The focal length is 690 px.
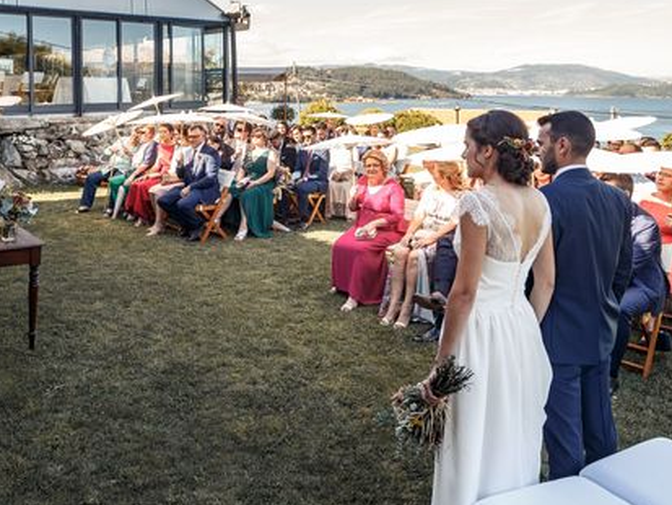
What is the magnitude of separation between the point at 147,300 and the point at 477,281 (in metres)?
5.00

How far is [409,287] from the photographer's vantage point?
6.64m

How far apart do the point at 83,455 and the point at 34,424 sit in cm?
55

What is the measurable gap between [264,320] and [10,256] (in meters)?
2.35

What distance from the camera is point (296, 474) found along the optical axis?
3.84m

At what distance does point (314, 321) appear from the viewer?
6531 millimetres

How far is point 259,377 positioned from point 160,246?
4.87 meters

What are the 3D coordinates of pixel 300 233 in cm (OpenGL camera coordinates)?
(-57, 30, -1091)

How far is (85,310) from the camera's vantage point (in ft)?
21.4

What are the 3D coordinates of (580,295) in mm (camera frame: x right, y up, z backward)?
(1049, -186, -3051)

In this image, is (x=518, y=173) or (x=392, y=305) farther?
(x=392, y=305)

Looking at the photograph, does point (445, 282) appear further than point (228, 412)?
Yes

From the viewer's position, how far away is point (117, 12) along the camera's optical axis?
56.4ft

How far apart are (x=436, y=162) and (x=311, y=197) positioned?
5342 mm

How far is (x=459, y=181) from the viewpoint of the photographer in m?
6.70

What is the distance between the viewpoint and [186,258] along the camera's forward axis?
8947 mm

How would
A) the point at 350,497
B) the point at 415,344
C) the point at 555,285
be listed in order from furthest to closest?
the point at 415,344, the point at 350,497, the point at 555,285

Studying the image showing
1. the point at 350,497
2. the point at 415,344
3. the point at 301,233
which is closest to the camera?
the point at 350,497

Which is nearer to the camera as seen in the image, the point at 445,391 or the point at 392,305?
the point at 445,391

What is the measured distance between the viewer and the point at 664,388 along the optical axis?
5.31 metres

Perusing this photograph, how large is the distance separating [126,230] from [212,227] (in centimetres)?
154

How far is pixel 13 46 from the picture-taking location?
15659 mm

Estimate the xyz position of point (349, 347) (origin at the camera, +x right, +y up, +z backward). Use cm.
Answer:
(11, -81, -590)
